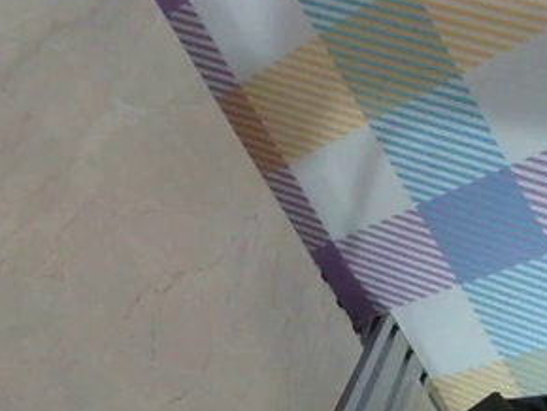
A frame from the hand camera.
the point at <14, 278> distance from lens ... 39 centimetres
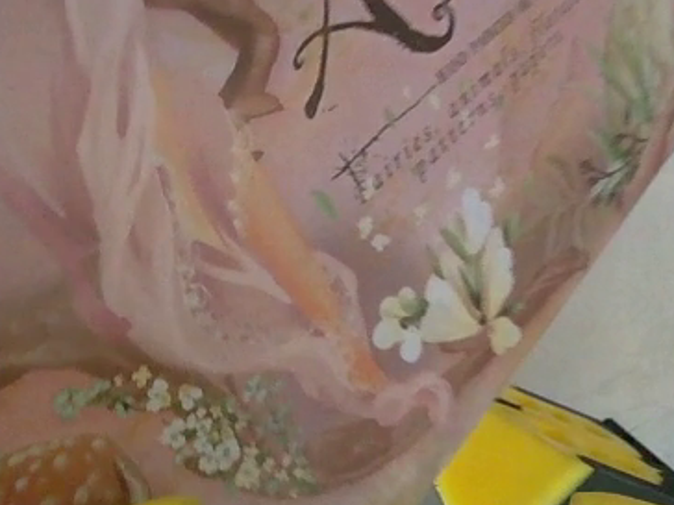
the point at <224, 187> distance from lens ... 10 centimetres
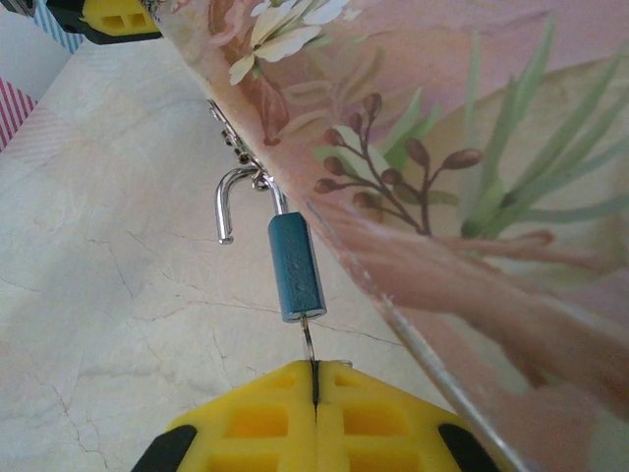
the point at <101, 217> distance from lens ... 28 centimetres
